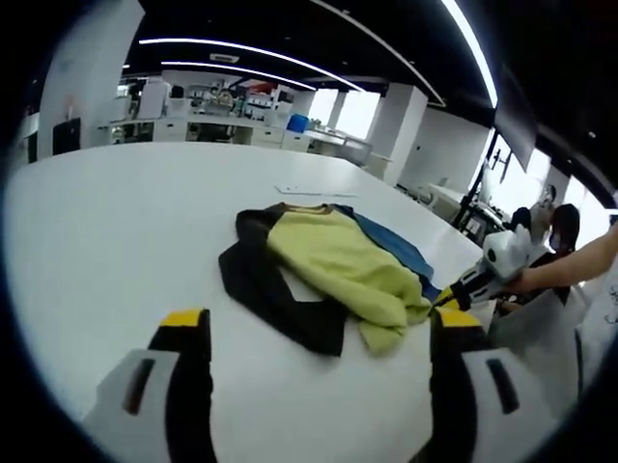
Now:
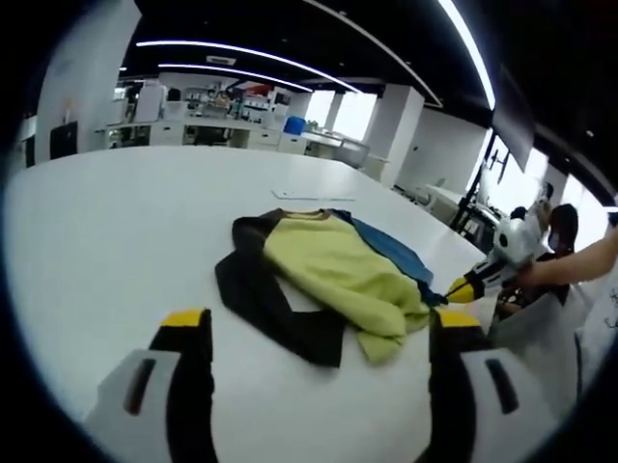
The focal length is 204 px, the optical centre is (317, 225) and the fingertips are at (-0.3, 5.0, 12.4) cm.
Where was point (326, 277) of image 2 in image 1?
[329, 269]
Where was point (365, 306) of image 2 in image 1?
[367, 297]
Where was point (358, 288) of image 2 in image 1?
[360, 280]
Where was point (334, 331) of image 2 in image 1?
[336, 321]
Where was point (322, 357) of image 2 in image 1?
[323, 347]
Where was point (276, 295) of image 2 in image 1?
[280, 286]
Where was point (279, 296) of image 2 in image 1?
[282, 287]
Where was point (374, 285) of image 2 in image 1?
[375, 276]
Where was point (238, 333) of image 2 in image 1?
[241, 323]
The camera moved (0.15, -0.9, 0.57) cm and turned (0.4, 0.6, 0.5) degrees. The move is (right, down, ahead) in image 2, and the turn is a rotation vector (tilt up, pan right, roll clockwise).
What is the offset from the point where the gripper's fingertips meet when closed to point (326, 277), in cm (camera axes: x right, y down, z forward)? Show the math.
Match in image 1: (329, 269)
Lens distortion: small
Corrected for the turn = (329, 269) rotated by (-0.4, -0.6, -0.5) degrees = (327, 270)
Shift in y = 270 - 277 = -7 px, too small to triangulate
Depth by eye ≈ 30.7 cm
Right of the camera ≈ 1.4 cm
Down from the camera ≈ 8.0 cm
From the fingertips = (right, down, depth) - fingertips = (1.4, 8.0, 30.7) - (-0.3, 5.0, 12.4) = (1.7, 3.0, 18.3) cm
Between the fingers? no
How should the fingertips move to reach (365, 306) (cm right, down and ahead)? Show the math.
Match in image 1: (367, 297)
Lens distortion: small
Corrected for the turn = (367, 297) rotated by (-0.4, -0.6, -0.5) degrees = (365, 298)
Shift in y = 298 - 306 = -8 px, too small to triangulate
Depth by eye ≈ 23.3 cm
Right of the camera ≈ 5.9 cm
Down from the camera ≈ 10.0 cm
From the fingertips = (right, down, depth) - fingertips = (5.9, 10.0, 23.3) - (-0.3, 5.0, 12.4) = (6.2, 5.0, 10.9) cm
Between the fingers? no
